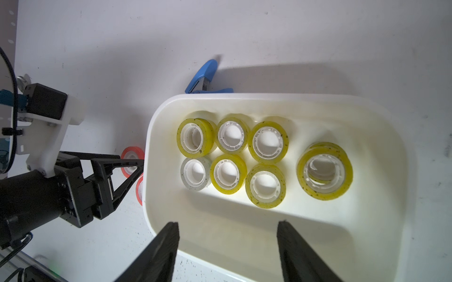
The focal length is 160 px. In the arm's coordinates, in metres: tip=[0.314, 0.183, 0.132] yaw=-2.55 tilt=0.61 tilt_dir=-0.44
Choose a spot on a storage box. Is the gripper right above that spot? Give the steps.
Storage box: at (156, 117)
Spot straight below the gripper: (256, 186)
Error right in the picture ≈ -0.111 m
Error up in the picture ≈ 0.079 m
Picture right, in the arm's axes = (cos(yaw), sin(yaw)) = (cos(-2.55), sin(-2.55)) = (-0.830, -0.558)
Picture up, in the arm's axes = (-sin(yaw), cos(yaw)) = (0.558, -0.830)
Move = error right * picture right + error up * picture up = -0.111 * (-0.830, -0.558) + 0.079 * (0.558, -0.830) = (0.136, -0.004) m
Target = tip + move = (0.314, 0.183) + (0.136, -0.004) = (0.450, 0.179) m
Length of the move = sqrt(0.136^2 + (-0.004)^2) = 0.136 m
Lined up (within 0.02 m)? 0.136 >= 0.02, so no
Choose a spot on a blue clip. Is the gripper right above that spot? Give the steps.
Blue clip: at (203, 78)
Spot straight below the gripper: (256, 186)
Error right in the picture ≈ -0.071 m
Error up in the picture ≈ 0.136 m
Picture right, in the arm's axes = (cos(yaw), sin(yaw)) = (cos(-2.55), sin(-2.55)) = (-0.830, -0.558)
Picture up, in the arm's axes = (-sin(yaw), cos(yaw)) = (0.558, -0.830)
Move = error right * picture right + error up * picture up = -0.071 * (-0.830, -0.558) + 0.136 * (0.558, -0.830) = (0.135, -0.073) m
Target = tip + move = (0.314, 0.183) + (0.135, -0.073) = (0.449, 0.110) m
Length of the move = sqrt(0.135^2 + (-0.073)^2) = 0.153 m
Lined up (within 0.02 m)? 0.153 >= 0.02, so no
